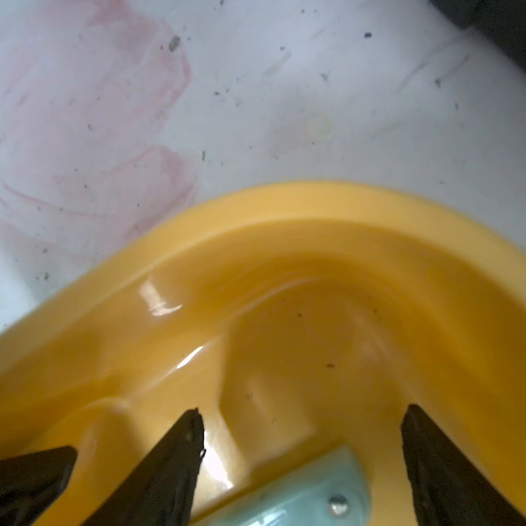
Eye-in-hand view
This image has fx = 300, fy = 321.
**Fingertips to the fruit knife at (293, 501): how far in cm?**
2.7

